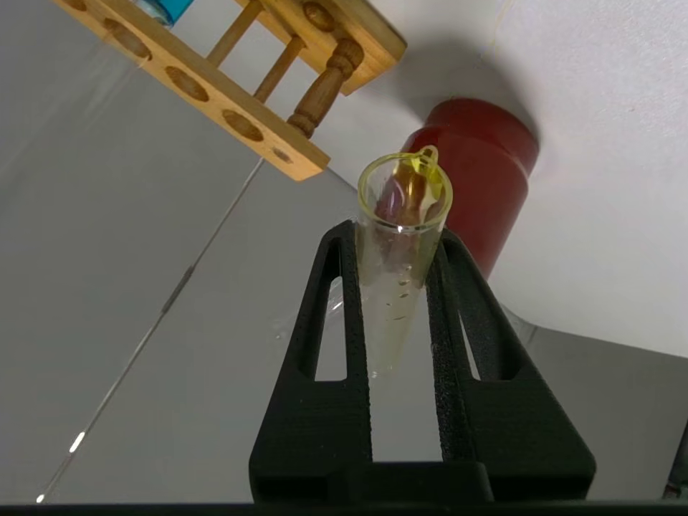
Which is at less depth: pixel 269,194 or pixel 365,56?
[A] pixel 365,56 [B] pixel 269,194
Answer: [A]
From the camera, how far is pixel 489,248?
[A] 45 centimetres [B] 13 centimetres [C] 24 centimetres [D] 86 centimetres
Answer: [C]
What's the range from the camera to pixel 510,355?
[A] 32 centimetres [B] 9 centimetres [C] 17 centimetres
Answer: [B]
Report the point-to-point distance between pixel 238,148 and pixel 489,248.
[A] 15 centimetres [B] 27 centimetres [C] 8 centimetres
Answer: [B]
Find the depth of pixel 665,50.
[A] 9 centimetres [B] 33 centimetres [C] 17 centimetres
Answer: [C]
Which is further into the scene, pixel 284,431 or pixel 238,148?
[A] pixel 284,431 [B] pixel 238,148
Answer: [B]
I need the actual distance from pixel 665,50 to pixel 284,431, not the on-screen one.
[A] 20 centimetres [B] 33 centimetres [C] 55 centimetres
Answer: [A]
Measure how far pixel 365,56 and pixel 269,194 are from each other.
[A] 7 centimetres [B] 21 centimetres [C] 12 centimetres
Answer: [B]
